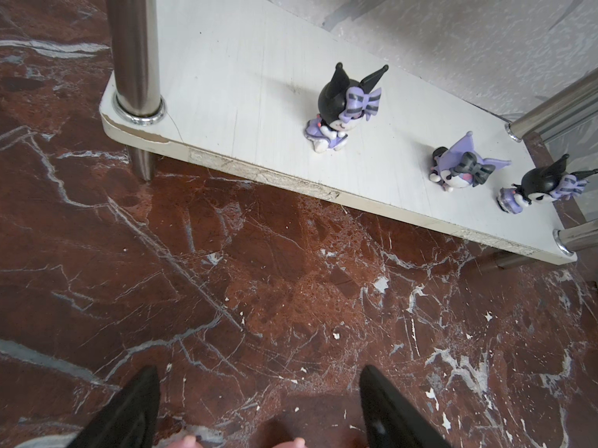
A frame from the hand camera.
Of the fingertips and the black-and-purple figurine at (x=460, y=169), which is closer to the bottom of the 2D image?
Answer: the fingertips
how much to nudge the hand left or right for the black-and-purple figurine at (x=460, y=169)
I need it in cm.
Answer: 17.1 to the right
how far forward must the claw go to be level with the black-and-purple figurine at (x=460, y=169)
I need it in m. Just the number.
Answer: 0.159
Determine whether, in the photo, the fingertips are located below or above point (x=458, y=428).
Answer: above
